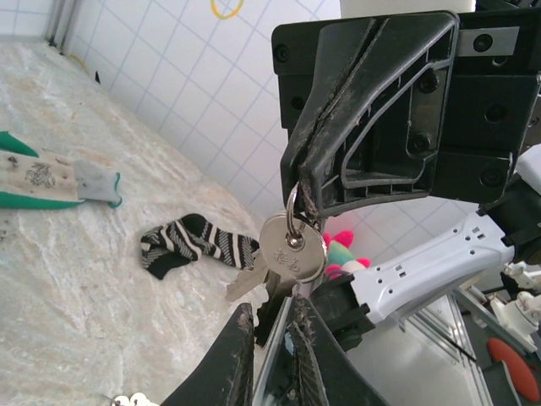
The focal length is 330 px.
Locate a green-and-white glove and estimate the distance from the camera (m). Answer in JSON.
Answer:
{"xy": [50, 177], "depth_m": 0.443}

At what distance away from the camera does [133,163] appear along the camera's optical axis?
59.6cm

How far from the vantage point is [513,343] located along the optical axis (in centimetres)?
116.3

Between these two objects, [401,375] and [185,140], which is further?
[185,140]

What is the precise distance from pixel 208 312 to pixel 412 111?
0.425 m

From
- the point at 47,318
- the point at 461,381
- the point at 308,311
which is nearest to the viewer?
the point at 308,311

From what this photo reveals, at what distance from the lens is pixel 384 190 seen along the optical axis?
0.111m

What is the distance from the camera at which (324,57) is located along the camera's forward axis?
108 mm

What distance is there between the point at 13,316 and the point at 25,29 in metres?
0.649

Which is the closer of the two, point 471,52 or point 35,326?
point 471,52

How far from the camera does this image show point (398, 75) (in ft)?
0.304

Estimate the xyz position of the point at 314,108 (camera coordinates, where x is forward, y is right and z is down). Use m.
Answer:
(0.089, 0.012, -0.026)

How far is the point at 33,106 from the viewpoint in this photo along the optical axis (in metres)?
0.543

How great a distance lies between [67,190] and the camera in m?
0.451

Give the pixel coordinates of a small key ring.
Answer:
(292, 203)

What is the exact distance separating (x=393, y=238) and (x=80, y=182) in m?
0.633

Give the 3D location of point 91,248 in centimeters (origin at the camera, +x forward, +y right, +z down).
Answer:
(43.3, -23.4, 5.7)

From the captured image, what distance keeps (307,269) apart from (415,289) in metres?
0.385

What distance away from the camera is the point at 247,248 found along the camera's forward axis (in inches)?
23.89
